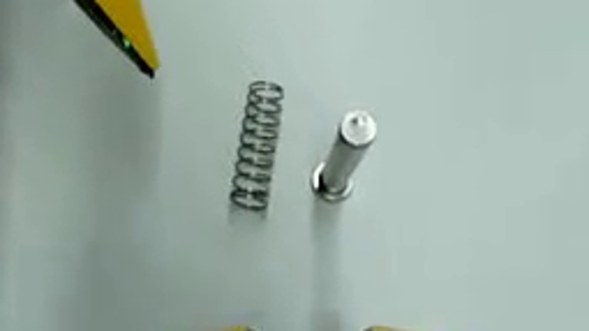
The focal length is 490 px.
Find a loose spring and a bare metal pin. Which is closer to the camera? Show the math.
Loose spring: pixel (259, 144), depth ≈ 19.5 cm
Bare metal pin: pixel (345, 158), depth ≈ 15.8 cm
Comparison: 15.8 < 19.5
Closer to the camera: bare metal pin
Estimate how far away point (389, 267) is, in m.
0.186
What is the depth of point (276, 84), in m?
0.202
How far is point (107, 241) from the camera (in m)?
0.178
